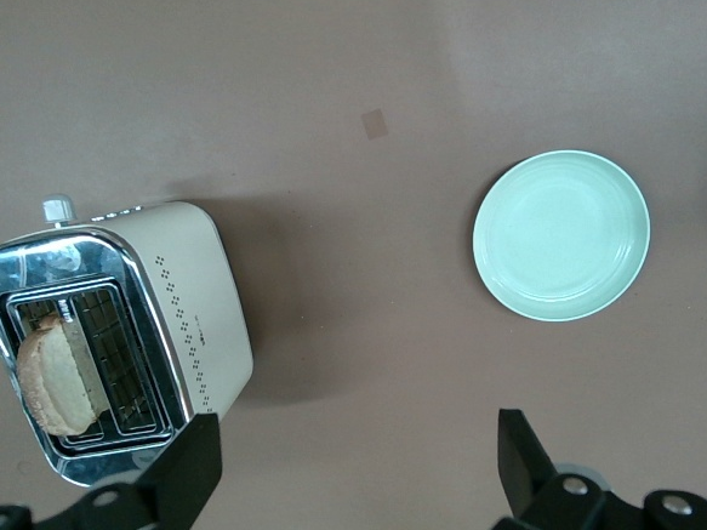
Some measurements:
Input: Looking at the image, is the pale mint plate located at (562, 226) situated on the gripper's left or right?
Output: right
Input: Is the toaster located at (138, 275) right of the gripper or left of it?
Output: left
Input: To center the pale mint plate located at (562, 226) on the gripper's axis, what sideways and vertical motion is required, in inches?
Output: 8.2 in right, then 1.9 in up
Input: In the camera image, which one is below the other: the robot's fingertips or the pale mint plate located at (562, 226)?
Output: the robot's fingertips
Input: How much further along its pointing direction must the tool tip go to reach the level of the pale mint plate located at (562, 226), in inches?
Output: 15.3 in
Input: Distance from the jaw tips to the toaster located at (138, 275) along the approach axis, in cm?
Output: 23.5 cm
